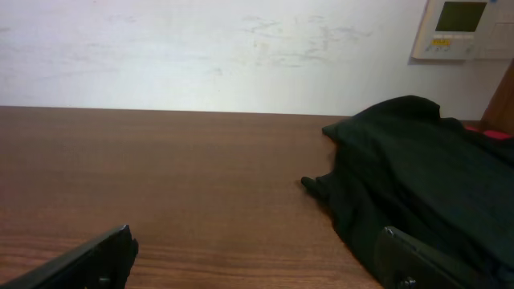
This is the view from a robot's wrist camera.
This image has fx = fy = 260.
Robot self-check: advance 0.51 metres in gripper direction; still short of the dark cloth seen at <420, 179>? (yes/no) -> No
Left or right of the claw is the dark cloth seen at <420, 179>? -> right
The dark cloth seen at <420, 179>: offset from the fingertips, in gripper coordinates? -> Right 0.237 metres, down 0.130 metres, forward 0.248 metres
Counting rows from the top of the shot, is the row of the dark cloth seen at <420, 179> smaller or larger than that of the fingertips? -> Smaller
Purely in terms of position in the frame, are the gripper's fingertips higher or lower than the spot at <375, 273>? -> Higher
